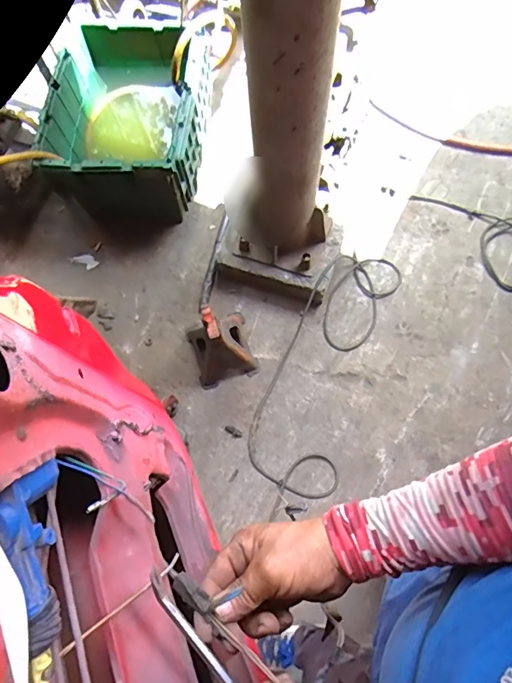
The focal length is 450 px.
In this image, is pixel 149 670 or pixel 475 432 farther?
pixel 475 432

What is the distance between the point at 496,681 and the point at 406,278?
1343 millimetres

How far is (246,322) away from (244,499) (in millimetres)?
533

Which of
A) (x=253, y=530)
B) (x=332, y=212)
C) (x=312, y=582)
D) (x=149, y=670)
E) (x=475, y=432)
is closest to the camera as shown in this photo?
(x=149, y=670)

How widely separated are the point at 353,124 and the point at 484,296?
702mm

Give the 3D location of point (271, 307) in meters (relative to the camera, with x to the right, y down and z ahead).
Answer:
(0.050, -0.111, 1.459)

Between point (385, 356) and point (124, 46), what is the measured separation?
1.369 m

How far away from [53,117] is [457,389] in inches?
58.10

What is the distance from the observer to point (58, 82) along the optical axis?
56.07 inches

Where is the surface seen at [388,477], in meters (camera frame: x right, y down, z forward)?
(0.370, 0.382, 1.256)

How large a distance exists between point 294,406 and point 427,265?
653 mm

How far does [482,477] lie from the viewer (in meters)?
0.323

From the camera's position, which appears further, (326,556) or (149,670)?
(326,556)

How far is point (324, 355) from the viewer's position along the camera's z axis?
139.4cm

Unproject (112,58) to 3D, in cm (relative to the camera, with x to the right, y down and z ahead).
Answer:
(-51.0, -101.1, 160.1)

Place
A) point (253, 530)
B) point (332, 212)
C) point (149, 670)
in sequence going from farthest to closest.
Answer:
1. point (332, 212)
2. point (253, 530)
3. point (149, 670)

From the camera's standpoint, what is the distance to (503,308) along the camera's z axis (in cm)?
139.7

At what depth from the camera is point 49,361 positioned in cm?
28.2

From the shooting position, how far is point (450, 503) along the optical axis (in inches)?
12.86

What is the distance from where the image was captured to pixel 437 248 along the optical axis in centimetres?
151.1

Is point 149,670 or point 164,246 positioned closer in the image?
point 149,670

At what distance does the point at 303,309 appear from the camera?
1438 mm

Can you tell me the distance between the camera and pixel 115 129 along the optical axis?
206.9 centimetres
